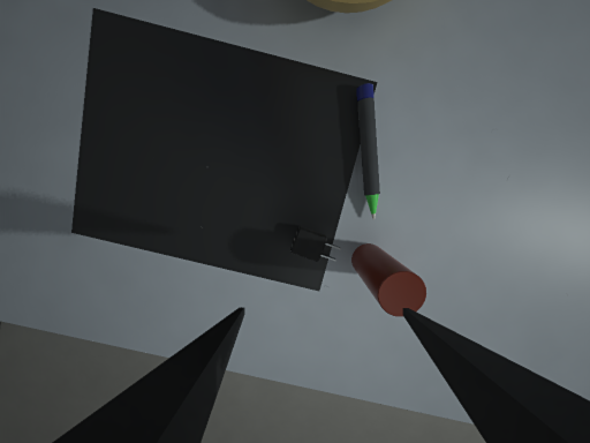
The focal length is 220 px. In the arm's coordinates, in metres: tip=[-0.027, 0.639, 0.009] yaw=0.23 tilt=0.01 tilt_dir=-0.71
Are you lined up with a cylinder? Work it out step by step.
Cylinder: pixel (388, 279)
Spot straight below the gripper: (312, 258)
Gap right in the picture ≈ 0.049 m
Gap up in the picture ≈ 0.005 m (as if seen from straight overhead; perspective puts the point's pixel below the landing spot)
Picture right, in the arm's axes = (cos(yaw), sin(yaw)) = (cos(0.23), sin(0.23)) = (0.974, 0.228)
Picture up, in the arm's axes = (-sin(yaw), cos(yaw)) = (-0.228, 0.974)
Move = gap right × picture right + gap up × picture up = 0.049 × (0.974, 0.228) + 0.005 × (-0.228, 0.974) = (0.047, 0.016) m
New position = tip + move = (-0.027, 0.639) + (0.047, 0.016) = (0.020, 0.655) m
Distance to move = √(0.047² + 0.016²) = 0.050 m
Lined up (within 0.02 m)? 0.050 ≥ 0.02, so no
